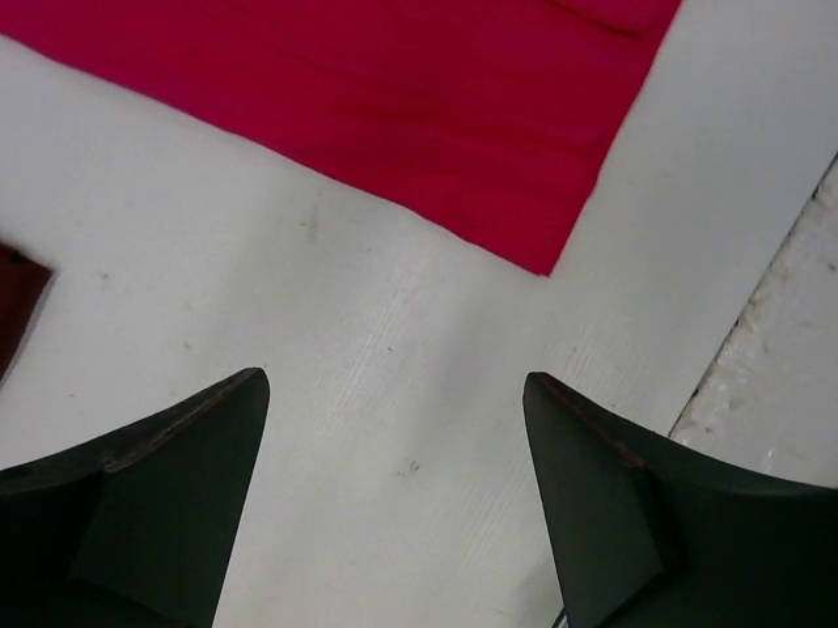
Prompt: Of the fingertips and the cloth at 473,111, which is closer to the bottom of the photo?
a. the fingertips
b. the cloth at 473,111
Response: a

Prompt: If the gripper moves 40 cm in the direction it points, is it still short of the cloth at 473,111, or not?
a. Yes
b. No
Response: b

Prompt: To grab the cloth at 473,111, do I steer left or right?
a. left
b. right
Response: b

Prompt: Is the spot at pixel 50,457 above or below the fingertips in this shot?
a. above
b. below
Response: b

